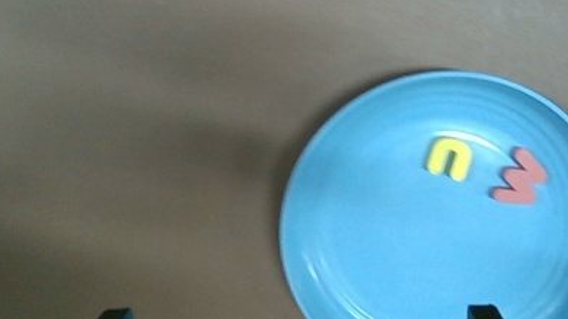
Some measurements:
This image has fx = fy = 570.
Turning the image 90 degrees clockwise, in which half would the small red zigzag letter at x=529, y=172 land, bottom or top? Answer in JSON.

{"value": "bottom"}

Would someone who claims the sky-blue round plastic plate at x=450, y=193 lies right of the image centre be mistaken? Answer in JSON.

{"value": "no"}

